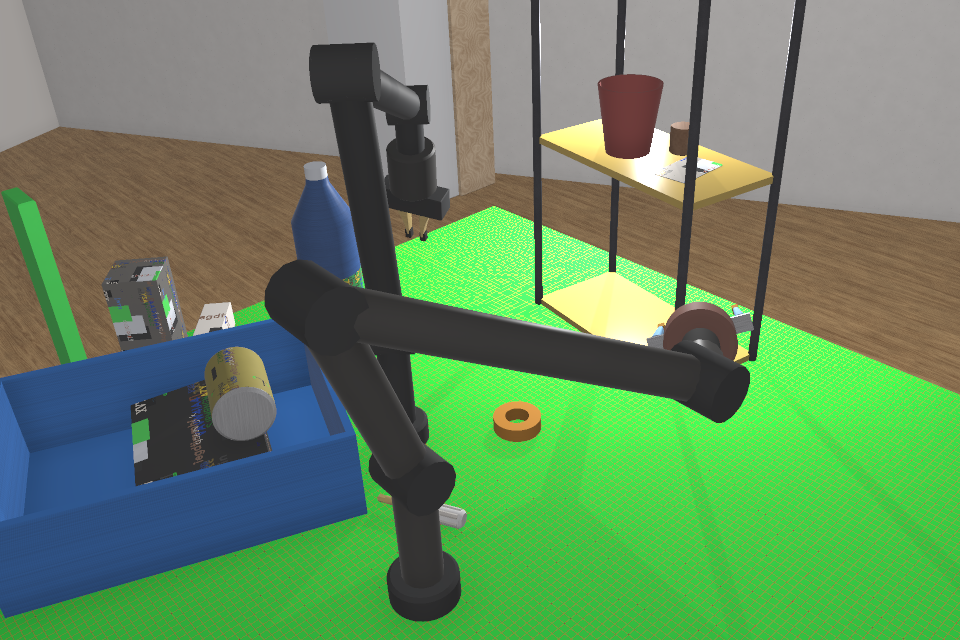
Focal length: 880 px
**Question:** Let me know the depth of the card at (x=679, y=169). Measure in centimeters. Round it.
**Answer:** 118

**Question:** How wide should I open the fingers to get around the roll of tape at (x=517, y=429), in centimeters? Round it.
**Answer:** 6

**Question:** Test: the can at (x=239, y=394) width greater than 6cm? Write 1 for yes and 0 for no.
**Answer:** 1

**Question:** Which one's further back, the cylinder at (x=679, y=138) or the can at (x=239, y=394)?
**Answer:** cylinder

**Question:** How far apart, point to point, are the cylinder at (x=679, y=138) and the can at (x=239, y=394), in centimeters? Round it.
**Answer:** 67

